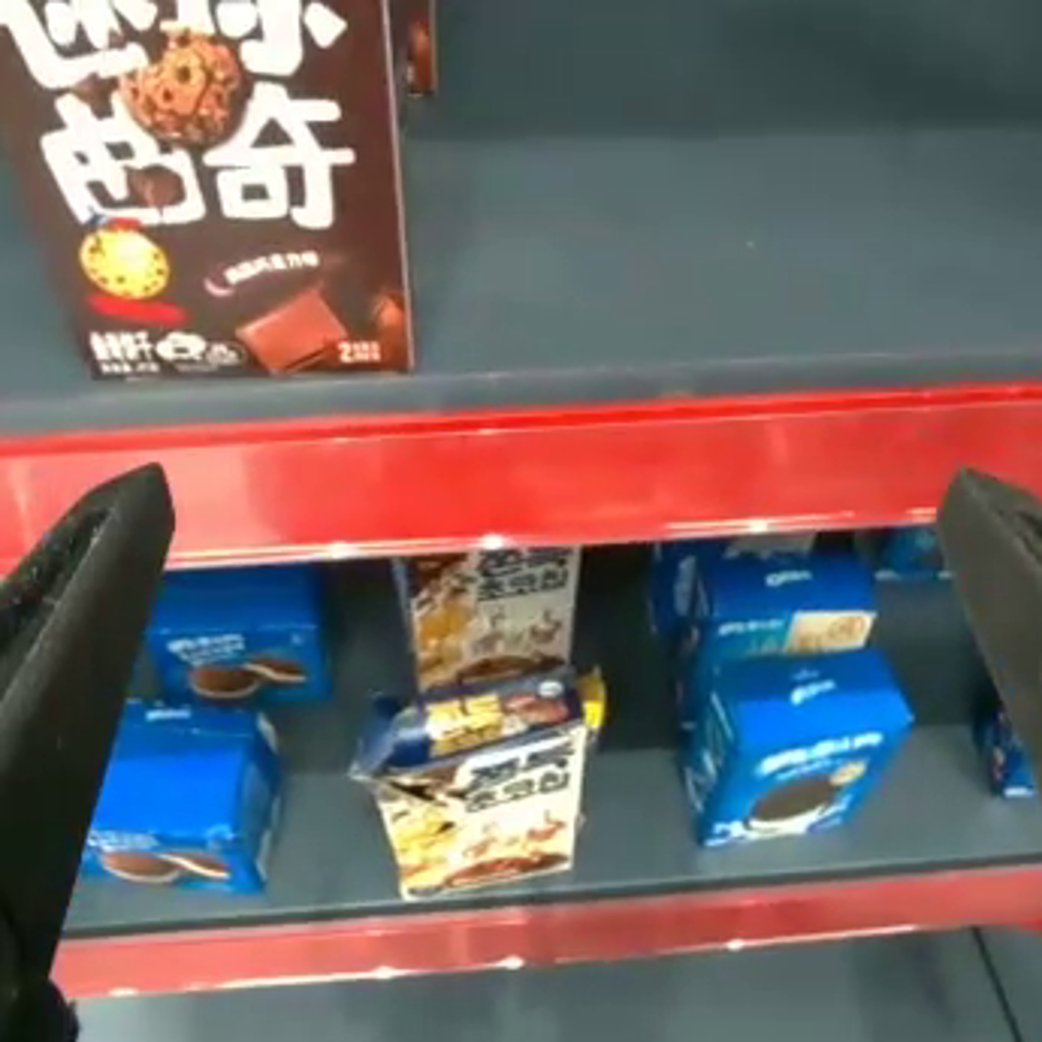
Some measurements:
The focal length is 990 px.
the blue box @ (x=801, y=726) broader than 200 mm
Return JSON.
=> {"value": false}
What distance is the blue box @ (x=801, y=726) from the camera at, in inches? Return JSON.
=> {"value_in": 20.5}
